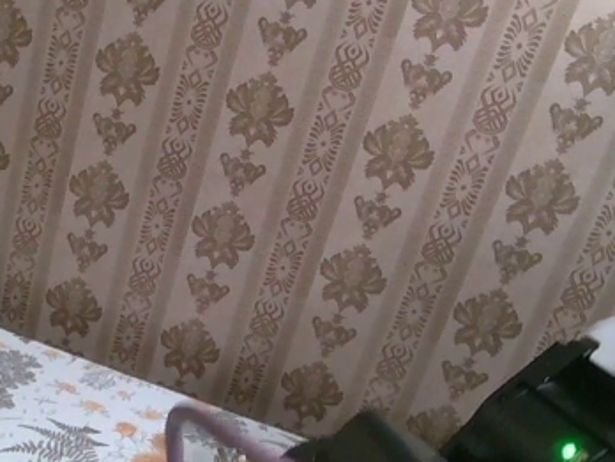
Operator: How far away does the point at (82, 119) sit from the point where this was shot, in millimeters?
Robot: Roughly 706 millimeters.
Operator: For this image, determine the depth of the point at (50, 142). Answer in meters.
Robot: 0.714 meters or so.
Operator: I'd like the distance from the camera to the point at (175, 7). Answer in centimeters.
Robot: Depth: 67.4 centimeters.
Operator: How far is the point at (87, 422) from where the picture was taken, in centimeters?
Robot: I'd estimate 59.4 centimeters.
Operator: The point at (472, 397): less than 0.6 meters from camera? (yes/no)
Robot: No.
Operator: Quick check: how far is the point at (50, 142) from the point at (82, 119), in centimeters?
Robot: Somewhere around 4.5 centimeters.
